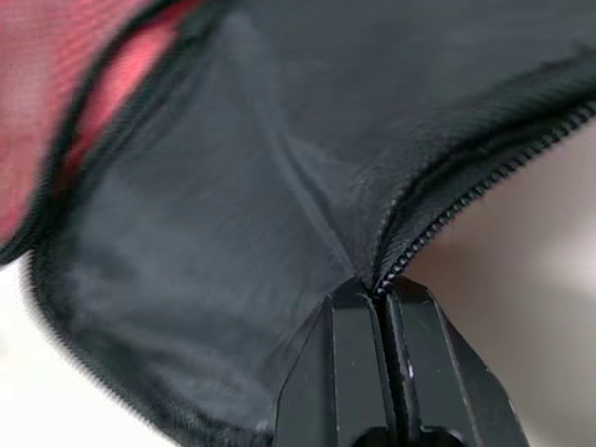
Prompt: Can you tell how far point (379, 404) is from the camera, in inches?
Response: 2.4 inches

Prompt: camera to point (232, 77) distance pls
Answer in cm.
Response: 15.6 centimeters

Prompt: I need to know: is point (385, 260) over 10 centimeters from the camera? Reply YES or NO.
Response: NO

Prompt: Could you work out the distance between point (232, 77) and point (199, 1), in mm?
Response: 31 millimeters

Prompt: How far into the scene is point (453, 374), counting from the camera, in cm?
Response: 6.5 centimeters

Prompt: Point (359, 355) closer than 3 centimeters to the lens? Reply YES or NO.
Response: NO

